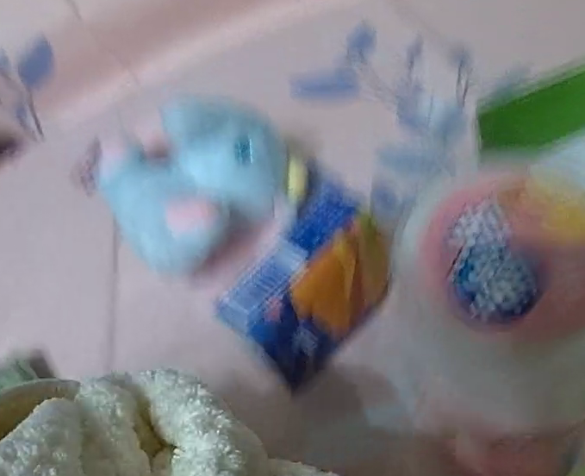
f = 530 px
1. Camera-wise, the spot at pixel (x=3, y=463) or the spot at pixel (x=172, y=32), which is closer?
spot at pixel (x=3, y=463)
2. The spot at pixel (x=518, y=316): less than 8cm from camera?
no
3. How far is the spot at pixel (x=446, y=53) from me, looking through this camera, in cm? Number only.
34.1
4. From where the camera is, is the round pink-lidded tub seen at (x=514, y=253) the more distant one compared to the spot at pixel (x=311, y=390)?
no
